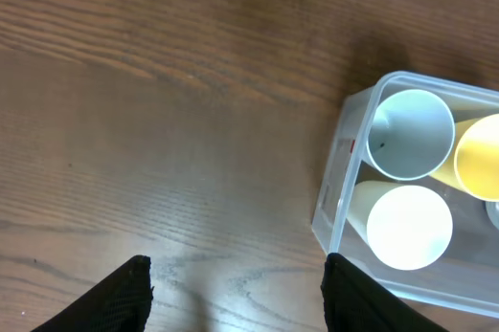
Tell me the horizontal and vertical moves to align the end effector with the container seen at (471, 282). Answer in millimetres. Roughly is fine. right by 293 mm; down by 225 mm
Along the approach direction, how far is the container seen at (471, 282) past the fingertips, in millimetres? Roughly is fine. 199 mm
